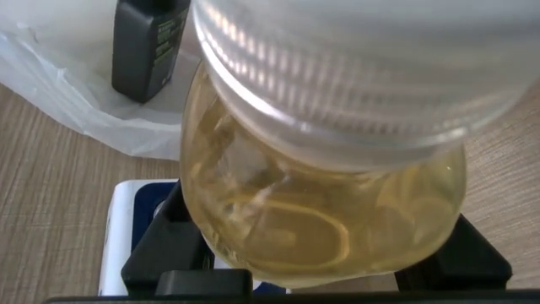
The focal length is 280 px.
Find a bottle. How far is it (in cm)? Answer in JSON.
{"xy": [148, 19], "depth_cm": 21.7}
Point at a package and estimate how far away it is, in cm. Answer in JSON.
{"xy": [55, 30], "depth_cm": 24.5}
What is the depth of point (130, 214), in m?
0.174
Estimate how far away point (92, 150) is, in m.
0.224
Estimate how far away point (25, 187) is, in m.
0.189
